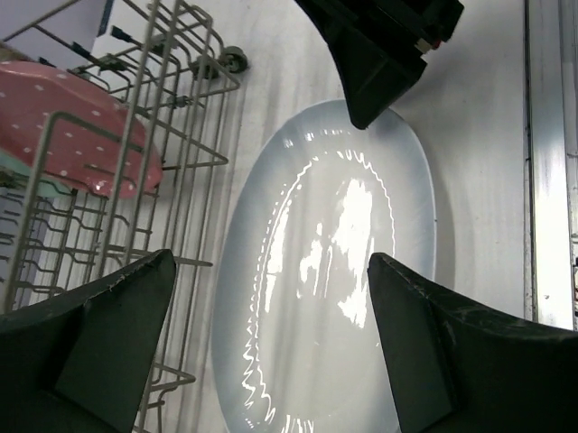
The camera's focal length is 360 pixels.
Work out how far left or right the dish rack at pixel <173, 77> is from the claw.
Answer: left by 14.3cm
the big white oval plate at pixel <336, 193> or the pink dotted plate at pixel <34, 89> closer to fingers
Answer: the big white oval plate
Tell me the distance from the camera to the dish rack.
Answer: about 47.4cm
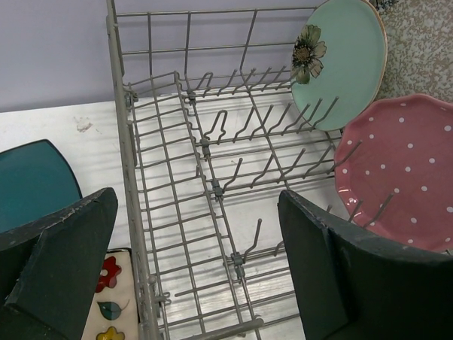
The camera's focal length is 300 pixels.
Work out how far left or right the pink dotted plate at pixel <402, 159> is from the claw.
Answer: right by 25.6cm
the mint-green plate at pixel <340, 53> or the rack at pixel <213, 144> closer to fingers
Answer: the rack
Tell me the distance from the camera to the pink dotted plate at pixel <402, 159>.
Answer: about 37.6cm
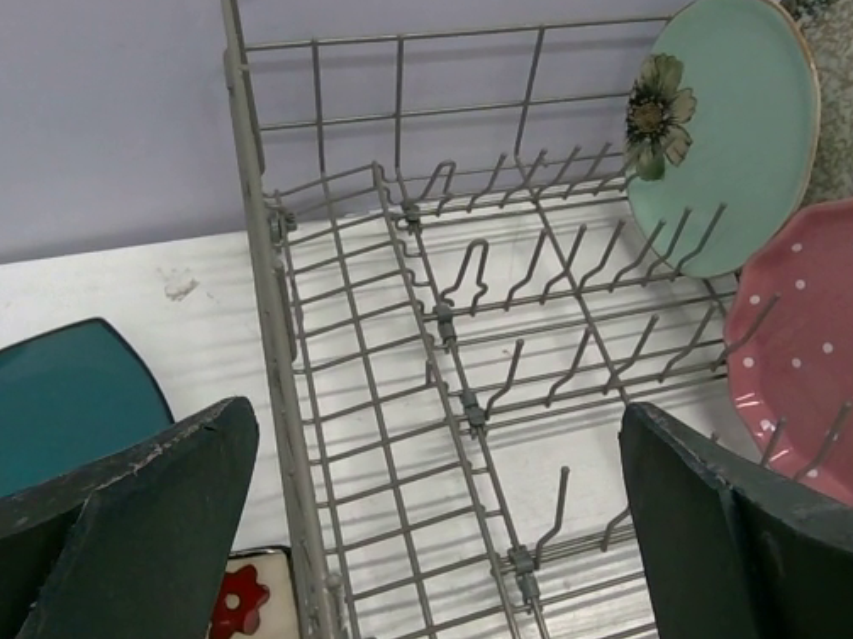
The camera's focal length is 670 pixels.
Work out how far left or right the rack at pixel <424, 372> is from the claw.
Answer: left by 2.1cm
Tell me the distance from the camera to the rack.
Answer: about 48.9cm
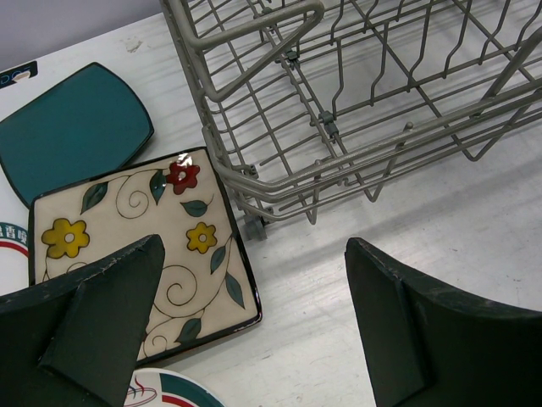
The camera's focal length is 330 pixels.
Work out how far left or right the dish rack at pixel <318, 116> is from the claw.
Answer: right by 6.3cm
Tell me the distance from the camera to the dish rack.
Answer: about 36.5cm
